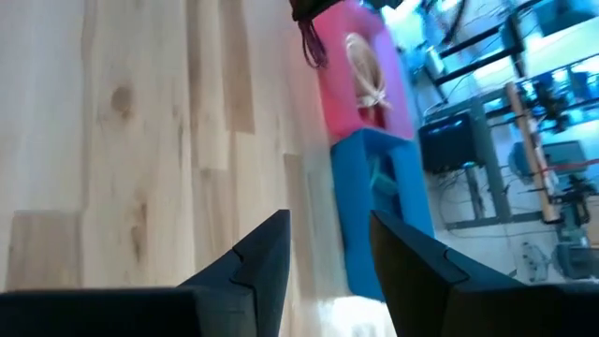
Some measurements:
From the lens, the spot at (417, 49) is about 359.6 cm away.
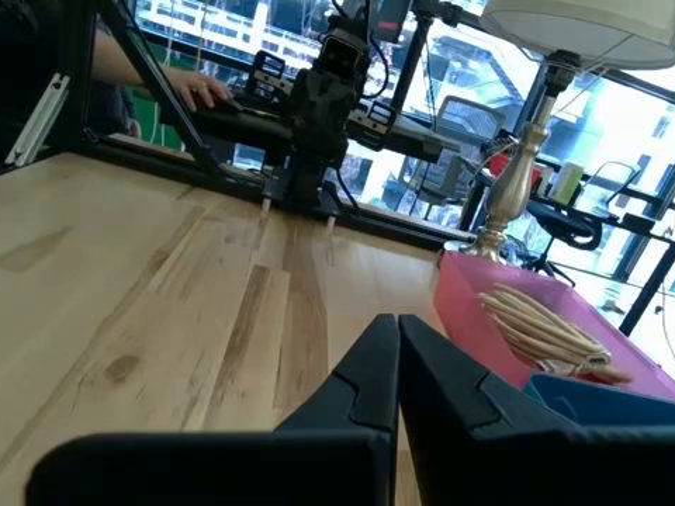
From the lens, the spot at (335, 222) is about 76.7 cm away.
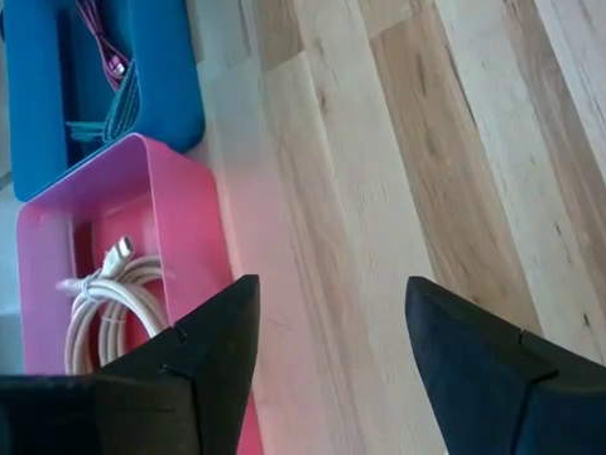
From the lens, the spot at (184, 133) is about 31.7 cm away.
